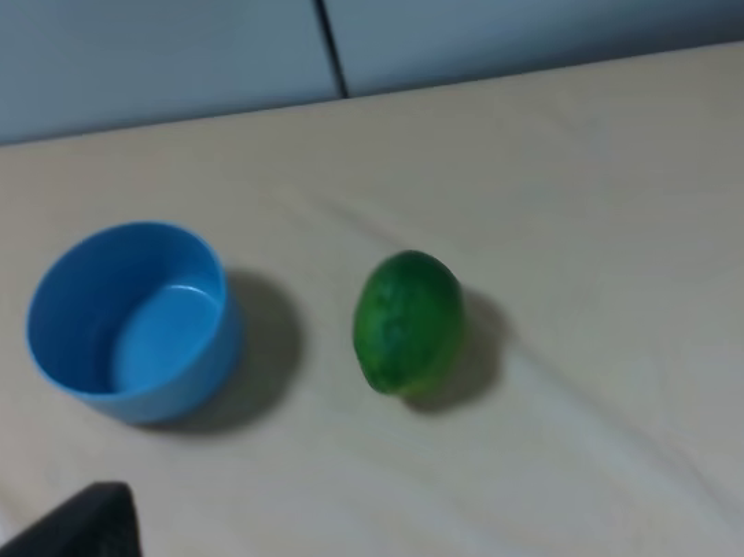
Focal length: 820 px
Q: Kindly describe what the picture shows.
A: The picture shows a round blue container and a green lime-like fruit resting on a pale beige surface, with part of a dark gripper finger at the lower left edge.
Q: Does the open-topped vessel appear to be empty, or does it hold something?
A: The vessel appears to be empty.
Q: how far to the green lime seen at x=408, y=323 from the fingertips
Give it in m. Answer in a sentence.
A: It's 0.315 m.
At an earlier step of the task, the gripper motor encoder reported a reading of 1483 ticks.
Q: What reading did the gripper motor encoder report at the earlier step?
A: The gripper motor encoder reported a reading of 1483 ticks.
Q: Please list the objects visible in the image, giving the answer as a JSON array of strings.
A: ["blue round container", "green lime-like fruit", "dark gripper finger"]
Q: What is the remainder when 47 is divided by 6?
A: The remainder is 5.
